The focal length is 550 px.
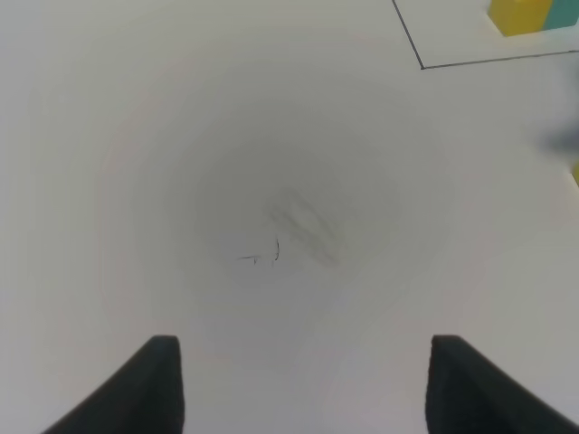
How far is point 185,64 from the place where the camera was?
46.8cm

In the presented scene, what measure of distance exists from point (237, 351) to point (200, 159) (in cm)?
15.2

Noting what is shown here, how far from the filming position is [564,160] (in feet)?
1.303

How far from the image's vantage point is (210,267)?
35.6cm

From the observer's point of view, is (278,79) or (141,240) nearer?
(141,240)

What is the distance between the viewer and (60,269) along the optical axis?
35.9cm

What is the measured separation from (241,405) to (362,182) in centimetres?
17.4

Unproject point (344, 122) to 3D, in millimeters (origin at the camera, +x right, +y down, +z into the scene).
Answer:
(43, -71, 425)

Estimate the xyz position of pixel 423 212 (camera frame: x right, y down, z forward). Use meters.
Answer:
(0.093, -0.001, 0.376)

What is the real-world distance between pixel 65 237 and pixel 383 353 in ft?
0.725

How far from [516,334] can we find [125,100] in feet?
1.091

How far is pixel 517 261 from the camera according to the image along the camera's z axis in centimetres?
35.2

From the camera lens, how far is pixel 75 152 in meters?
0.415

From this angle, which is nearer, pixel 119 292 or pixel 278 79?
pixel 119 292

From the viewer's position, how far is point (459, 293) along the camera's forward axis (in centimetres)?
34.1

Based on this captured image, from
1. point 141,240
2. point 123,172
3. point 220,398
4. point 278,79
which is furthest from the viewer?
point 278,79

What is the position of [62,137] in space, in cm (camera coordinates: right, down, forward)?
(-17.2, -5.8, 42.4)

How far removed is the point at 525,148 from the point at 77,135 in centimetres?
33.5

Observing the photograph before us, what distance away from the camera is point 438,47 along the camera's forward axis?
1.544 feet

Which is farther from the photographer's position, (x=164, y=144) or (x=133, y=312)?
(x=164, y=144)

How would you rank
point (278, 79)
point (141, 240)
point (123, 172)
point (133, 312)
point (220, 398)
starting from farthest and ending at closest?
1. point (278, 79)
2. point (123, 172)
3. point (141, 240)
4. point (133, 312)
5. point (220, 398)

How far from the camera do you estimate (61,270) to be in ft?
1.176

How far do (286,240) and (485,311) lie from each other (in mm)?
131
